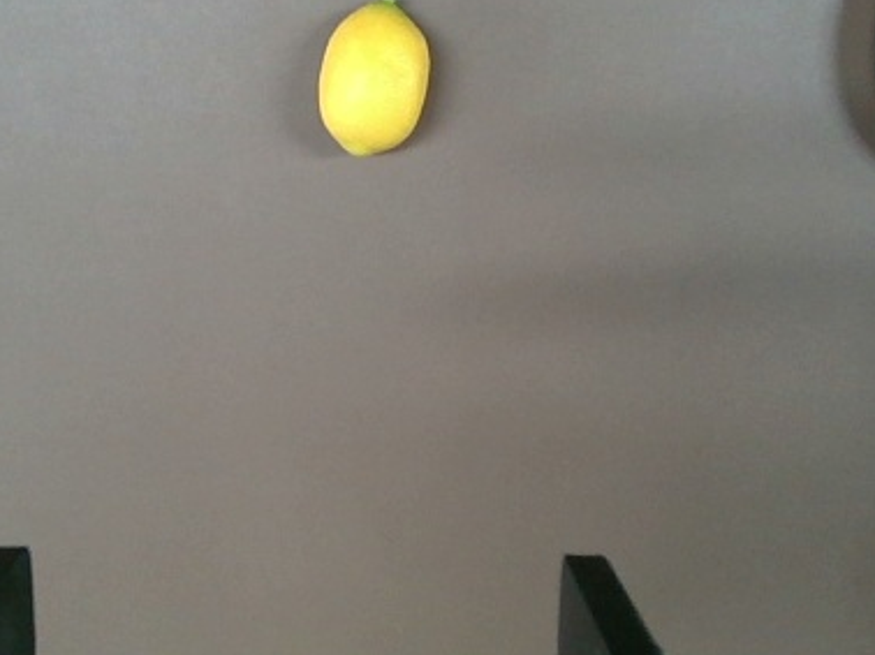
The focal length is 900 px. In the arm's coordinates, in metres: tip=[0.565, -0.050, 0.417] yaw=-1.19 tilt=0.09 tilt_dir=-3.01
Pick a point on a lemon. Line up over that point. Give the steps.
Lemon: at (376, 63)
Going straight down, the gripper lands at: (353, 241)
Error right in the picture: about 0.016 m
Error up in the picture: about 0.110 m
Picture right, in the arm's axes = (cos(yaw), sin(yaw)) = (cos(-1.19), sin(-1.19)) = (0.372, -0.928)
Picture up, in the arm's axes = (-sin(yaw), cos(yaw)) = (0.928, 0.372)
Move = error right * picture right + error up * picture up = 0.016 * (0.372, -0.928) + 0.110 * (0.928, 0.372) = (0.108, 0.026) m
Target = tip + move = (0.565, -0.050) + (0.108, 0.026) = (0.673, -0.024) m
Distance to move = sqrt(0.108^2 + 0.026^2) = 0.111 m
Lined up before moving (within 0.02 m)? 0.111 >= 0.02, so no
